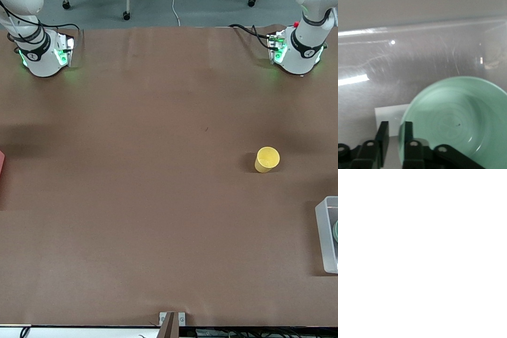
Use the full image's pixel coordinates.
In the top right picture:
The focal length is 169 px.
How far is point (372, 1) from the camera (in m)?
0.134
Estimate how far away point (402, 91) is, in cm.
19.9
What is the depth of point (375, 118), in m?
0.197
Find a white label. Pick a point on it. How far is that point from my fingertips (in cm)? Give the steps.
Where the fingertips would meet: at (396, 138), depth ≈ 16.4 cm
White label: at (390, 113), depth ≈ 19.7 cm
Ahead = object depth - fingertip depth = 19.7 - 16.4 = 3.3 cm
Right of the fingertips ≈ -0.9 cm
Down from the fingertips ≈ -1.6 cm
Total distance = √(ahead² + right² + down²) = √(3.3² + (-0.9)² + (-1.6)²) = 3.8 cm
